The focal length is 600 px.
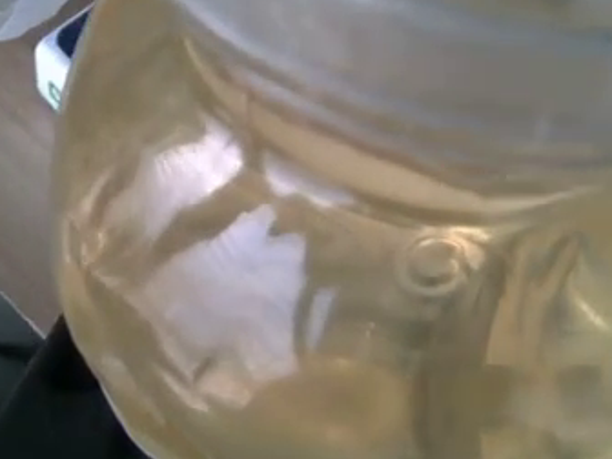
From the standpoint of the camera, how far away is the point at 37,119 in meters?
0.43

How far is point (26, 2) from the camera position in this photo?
39.8 cm

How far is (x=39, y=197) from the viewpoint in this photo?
16.09 inches

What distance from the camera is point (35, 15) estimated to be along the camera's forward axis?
1.311ft

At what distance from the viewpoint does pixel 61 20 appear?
17.53 inches

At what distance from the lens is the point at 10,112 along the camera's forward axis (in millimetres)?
428
